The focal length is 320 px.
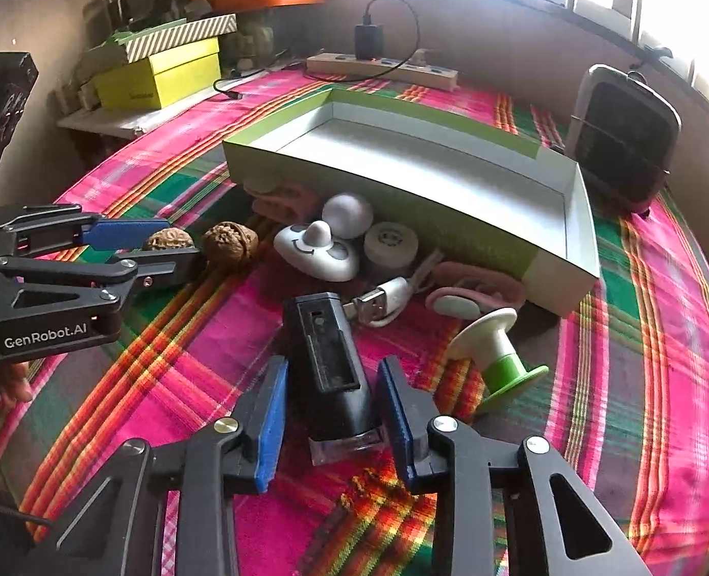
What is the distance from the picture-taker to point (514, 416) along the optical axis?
0.381ft

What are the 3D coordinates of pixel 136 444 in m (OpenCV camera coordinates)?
(-0.056, 0.041, 0.060)

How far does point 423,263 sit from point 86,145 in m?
1.03

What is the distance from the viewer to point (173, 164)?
0.24 m

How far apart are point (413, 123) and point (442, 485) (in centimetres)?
27.6

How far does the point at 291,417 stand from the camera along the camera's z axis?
0.11 meters

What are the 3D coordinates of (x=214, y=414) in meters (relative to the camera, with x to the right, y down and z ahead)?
(-0.056, 0.052, 0.111)

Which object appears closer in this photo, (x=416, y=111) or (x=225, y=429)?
(x=225, y=429)

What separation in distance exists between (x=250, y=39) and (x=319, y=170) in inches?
21.66

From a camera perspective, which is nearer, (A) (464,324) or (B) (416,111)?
(A) (464,324)

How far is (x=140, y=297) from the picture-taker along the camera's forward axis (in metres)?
0.15

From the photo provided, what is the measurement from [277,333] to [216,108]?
0.35 meters

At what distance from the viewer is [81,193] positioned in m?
0.22

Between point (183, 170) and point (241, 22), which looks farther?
point (241, 22)

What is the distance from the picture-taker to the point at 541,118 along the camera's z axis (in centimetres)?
38.2

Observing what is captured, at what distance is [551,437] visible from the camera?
109mm

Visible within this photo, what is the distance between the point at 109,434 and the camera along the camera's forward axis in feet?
0.32

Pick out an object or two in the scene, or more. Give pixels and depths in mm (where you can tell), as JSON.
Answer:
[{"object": "white smiley toy", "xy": [318, 250], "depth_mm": 142}, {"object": "box", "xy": [384, 184], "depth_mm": 152}, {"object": "USB cable", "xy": [384, 302]}, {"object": "white ball", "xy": [349, 212], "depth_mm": 149}, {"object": "round white disc", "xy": [392, 244], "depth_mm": 151}]
